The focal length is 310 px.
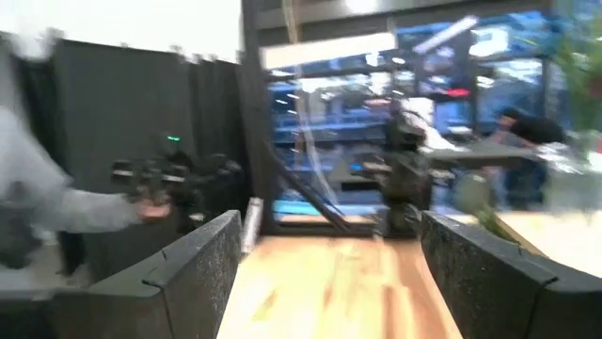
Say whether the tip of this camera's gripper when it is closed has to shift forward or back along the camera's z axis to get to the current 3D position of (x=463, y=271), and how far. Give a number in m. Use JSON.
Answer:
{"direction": "back", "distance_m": 0.028}

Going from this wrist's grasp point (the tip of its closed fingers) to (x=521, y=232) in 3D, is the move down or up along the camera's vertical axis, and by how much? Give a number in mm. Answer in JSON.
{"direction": "down", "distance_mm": 63}

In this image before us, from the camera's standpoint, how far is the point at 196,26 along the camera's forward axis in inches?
111.05

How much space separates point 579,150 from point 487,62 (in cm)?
351.8

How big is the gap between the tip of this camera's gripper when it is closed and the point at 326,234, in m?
0.721

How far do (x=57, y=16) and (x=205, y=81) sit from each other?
3.615ft

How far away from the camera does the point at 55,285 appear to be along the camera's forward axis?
2332 millimetres

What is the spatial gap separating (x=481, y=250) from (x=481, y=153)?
4.205 ft

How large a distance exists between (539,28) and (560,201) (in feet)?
12.190

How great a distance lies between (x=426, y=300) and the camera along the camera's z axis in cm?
50.7

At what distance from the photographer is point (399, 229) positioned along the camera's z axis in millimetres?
755

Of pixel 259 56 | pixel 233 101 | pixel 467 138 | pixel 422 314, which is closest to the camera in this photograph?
pixel 422 314

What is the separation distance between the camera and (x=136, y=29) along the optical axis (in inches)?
97.30

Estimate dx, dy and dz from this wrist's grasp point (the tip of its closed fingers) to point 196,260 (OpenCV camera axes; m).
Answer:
(-0.036, 0.003, -0.038)

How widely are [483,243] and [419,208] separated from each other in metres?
0.733

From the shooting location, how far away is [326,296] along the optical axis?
542 mm

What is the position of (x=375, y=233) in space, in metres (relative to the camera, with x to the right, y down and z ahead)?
(0.176, 0.162, 0.779)

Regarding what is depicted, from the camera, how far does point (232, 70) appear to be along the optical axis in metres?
2.878

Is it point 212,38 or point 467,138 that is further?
point 212,38

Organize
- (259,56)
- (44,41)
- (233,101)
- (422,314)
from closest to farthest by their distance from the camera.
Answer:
1. (422,314)
2. (259,56)
3. (44,41)
4. (233,101)

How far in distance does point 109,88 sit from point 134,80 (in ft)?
0.589

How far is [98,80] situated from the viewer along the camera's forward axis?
205.4cm

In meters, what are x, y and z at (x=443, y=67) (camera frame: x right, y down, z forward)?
(0.593, -0.444, 1.314)

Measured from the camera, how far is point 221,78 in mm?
2794

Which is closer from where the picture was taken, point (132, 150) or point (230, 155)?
point (132, 150)

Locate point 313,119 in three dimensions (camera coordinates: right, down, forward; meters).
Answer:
(0.085, -0.637, 3.840)

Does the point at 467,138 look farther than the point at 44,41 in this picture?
No
